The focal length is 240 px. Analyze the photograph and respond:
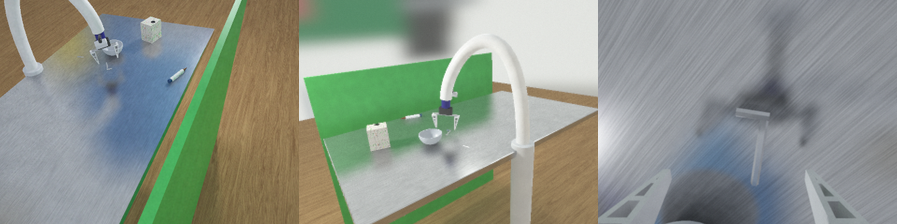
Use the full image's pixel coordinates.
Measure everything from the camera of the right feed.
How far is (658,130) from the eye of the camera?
0.613 ft

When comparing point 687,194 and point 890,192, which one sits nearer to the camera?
point 890,192

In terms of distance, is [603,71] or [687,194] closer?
[603,71]

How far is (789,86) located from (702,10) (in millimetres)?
73

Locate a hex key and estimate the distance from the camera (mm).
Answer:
(760, 141), 173 mm

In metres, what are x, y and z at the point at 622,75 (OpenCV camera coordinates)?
(-0.089, -0.026, 0.175)

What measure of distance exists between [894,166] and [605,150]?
22.5 cm

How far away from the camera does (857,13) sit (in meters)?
0.143

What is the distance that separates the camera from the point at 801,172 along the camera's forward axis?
0.184 meters

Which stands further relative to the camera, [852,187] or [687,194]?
[687,194]

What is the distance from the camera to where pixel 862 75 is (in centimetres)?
15.4

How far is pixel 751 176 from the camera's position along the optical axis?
186 mm

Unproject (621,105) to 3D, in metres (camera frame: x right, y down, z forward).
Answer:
(-0.094, -0.005, 0.183)

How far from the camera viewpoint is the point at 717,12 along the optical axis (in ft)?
0.499

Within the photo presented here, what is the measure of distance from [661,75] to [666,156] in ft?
0.218

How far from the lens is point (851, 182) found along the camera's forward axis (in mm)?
182

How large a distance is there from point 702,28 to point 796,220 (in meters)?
0.167

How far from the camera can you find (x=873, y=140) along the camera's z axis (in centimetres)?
16.8
